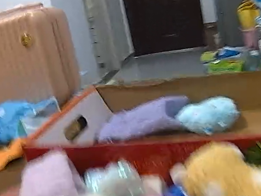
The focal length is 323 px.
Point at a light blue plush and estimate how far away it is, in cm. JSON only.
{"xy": [208, 114], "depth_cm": 45.0}
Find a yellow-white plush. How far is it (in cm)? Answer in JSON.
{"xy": [238, 179], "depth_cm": 24.7}
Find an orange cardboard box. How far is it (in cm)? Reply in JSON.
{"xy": [165, 150], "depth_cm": 32.1}
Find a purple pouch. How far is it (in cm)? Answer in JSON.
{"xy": [143, 116], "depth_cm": 49.0}
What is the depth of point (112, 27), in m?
4.19
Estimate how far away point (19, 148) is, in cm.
52.0
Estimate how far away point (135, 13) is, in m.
4.69
